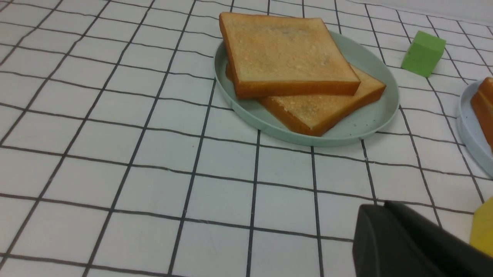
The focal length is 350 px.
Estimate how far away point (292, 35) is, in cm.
35.8
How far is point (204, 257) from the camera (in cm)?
22.4
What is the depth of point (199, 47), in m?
0.381
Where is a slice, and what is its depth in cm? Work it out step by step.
Pixel: (286, 59)
Endpoints: (227, 55), (340, 52)
Size in pixels = √((340 − 227)² + (55 − 52)²) = 113 px
True size ≈ 11.5 cm
Depth = focal length × true size / size in pixels = 350 × 11.5 / 113 = 35.6 cm
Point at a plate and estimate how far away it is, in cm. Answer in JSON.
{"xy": [470, 130], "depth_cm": 34.8}
